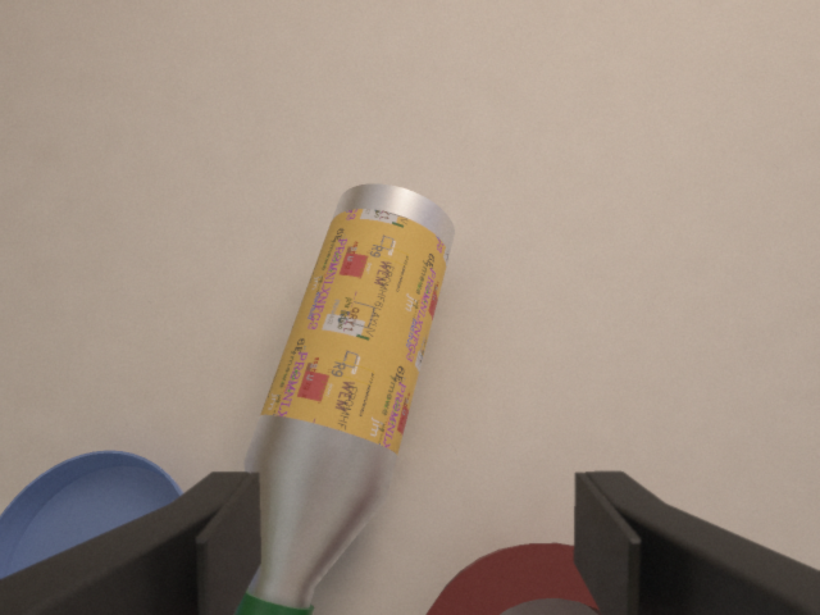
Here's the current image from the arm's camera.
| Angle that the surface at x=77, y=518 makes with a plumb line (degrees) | 90 |
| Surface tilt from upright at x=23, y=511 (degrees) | 17 |
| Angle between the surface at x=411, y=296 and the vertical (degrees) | 41 |
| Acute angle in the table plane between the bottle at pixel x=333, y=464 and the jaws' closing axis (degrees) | 76 |
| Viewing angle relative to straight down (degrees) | 25 |
